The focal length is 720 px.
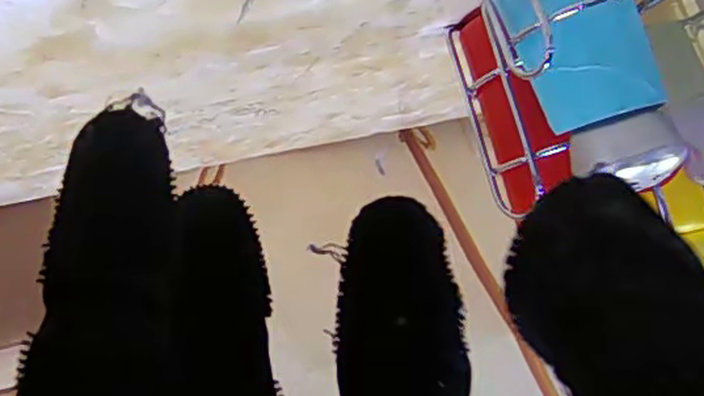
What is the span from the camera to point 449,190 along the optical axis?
1.832 feet

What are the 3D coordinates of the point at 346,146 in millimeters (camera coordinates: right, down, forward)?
(-6, -38, 540)

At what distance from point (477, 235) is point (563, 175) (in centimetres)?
25.2

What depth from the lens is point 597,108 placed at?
26.1 centimetres

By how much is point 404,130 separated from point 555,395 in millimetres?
222

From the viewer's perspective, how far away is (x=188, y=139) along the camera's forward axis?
0.412 metres

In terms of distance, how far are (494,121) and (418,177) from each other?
22.8cm

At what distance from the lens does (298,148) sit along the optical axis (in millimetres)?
523

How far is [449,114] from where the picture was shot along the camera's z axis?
533 millimetres

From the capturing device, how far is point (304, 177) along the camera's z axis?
20.35 inches

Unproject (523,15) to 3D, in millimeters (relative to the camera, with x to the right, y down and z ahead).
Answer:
(60, -66, 272)

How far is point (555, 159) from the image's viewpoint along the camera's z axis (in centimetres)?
30.6

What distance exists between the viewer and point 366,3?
29.4 centimetres

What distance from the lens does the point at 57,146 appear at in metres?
0.354

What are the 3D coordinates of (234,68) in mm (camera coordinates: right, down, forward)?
(-54, -58, 322)
